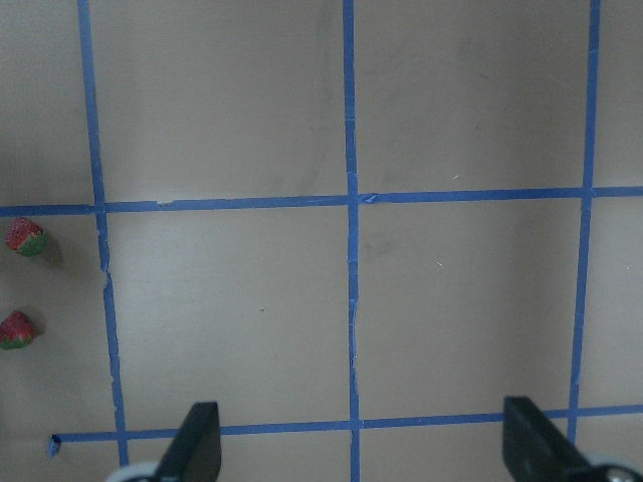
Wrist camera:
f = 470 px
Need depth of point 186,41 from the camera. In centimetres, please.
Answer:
42.8 centimetres
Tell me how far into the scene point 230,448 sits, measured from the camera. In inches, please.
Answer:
19.2 inches
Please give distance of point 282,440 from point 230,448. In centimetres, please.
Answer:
5.5 centimetres
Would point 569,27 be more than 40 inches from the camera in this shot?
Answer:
no
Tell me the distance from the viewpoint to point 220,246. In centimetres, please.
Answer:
45.7 centimetres
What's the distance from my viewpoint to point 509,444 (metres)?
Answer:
0.141 metres
